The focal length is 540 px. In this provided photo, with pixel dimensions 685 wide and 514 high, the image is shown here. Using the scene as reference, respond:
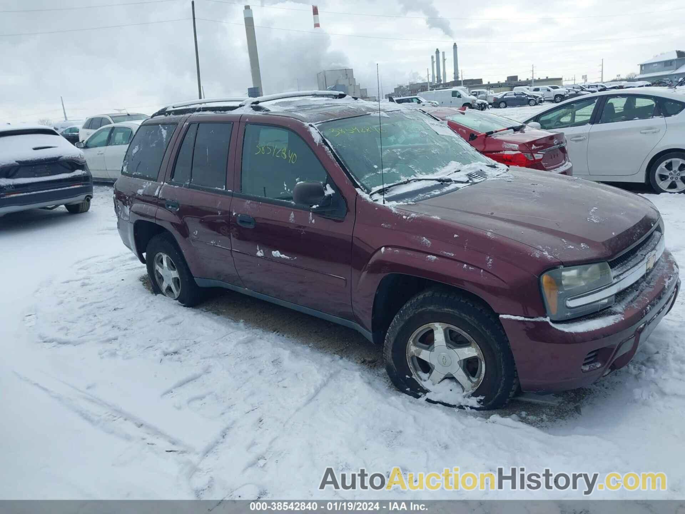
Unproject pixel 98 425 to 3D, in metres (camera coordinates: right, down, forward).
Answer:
(-1.53, 1.05, 3.39)

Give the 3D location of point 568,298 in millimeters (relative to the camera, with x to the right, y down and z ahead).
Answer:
(1174, 214, 2812)

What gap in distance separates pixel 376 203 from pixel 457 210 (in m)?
0.50

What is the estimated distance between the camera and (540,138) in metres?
7.37

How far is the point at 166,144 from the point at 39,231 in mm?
5138

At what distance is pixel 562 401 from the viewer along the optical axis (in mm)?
3324

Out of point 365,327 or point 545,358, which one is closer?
point 545,358

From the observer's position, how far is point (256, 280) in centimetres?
425

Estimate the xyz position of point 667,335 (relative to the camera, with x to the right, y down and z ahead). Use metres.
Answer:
(2.25, 0.54, 3.75)

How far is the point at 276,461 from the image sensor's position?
9.63 ft

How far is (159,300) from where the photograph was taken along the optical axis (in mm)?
5445

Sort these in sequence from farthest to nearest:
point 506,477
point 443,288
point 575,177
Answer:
point 575,177 → point 443,288 → point 506,477

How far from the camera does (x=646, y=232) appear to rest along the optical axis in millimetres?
3299

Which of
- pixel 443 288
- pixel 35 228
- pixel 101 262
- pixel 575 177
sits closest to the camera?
pixel 443 288

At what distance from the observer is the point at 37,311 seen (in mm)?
5363

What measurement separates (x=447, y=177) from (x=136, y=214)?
304cm

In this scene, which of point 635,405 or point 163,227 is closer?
point 635,405

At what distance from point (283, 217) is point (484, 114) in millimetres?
6243

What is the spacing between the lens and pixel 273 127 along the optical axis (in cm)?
404

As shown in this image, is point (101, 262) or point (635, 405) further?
point (101, 262)

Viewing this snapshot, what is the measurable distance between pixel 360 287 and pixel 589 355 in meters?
1.39

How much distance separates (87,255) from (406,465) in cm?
590

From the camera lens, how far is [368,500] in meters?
2.65
